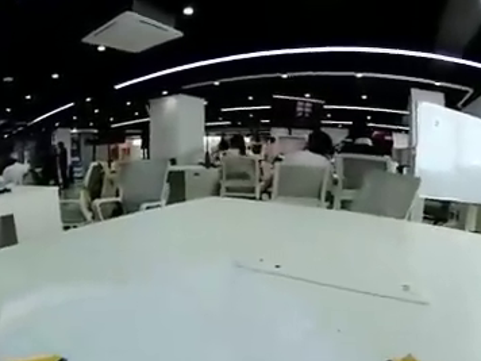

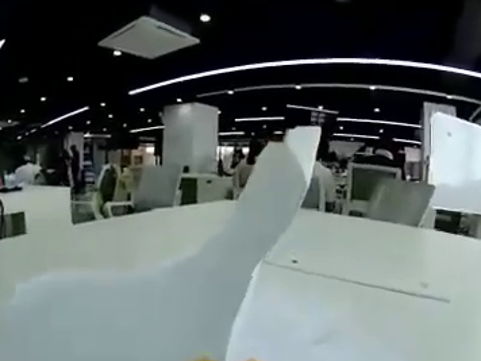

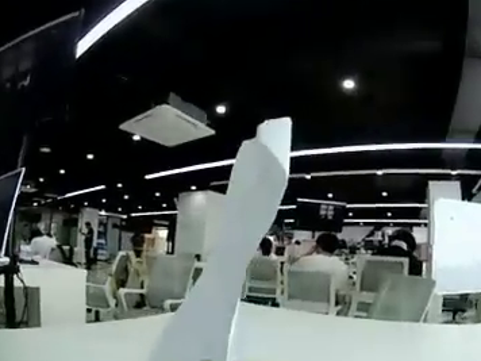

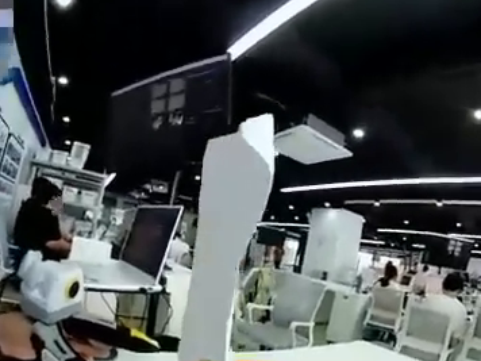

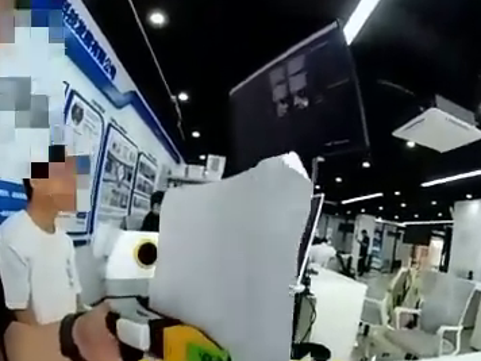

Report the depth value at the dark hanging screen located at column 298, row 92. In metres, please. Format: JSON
{"estimate_m": 0.81}
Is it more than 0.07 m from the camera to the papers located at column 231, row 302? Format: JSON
{"estimate": true}
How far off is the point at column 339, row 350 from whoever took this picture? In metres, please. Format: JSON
{"estimate_m": 1.77}
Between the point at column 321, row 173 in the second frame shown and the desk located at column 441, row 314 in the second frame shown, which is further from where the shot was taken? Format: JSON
{"estimate": "point at column 321, row 173 in the second frame shown"}
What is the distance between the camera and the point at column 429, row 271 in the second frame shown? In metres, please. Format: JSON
{"estimate_m": 0.38}
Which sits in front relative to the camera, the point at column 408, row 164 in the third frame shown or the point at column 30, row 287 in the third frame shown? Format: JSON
{"estimate": "point at column 30, row 287 in the third frame shown"}
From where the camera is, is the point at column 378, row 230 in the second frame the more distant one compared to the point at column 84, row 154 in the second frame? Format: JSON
{"estimate": false}
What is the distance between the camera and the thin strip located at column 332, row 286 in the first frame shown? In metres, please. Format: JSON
{"estimate_m": 0.35}
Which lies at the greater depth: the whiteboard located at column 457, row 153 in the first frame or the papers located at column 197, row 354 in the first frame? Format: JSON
{"estimate": "whiteboard"}
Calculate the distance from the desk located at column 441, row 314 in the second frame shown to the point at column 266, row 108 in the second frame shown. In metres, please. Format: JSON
{"estimate_m": 5.91}
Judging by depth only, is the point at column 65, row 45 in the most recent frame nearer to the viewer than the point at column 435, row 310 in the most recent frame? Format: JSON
{"estimate": true}
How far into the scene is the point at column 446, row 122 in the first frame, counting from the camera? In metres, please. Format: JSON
{"estimate_m": 1.46}
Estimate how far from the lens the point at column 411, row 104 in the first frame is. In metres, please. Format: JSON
{"estimate_m": 4.74}
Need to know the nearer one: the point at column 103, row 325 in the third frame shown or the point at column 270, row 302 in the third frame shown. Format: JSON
{"estimate": "point at column 103, row 325 in the third frame shown"}
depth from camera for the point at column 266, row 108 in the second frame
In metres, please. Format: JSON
{"estimate_m": 5.90}
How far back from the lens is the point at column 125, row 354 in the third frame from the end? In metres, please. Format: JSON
{"estimate_m": 0.42}
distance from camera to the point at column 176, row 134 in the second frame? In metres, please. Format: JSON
{"estimate_m": 5.87}
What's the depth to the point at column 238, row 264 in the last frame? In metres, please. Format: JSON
{"estimate_m": 0.19}
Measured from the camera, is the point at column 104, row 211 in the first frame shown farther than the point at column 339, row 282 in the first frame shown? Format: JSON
{"estimate": true}
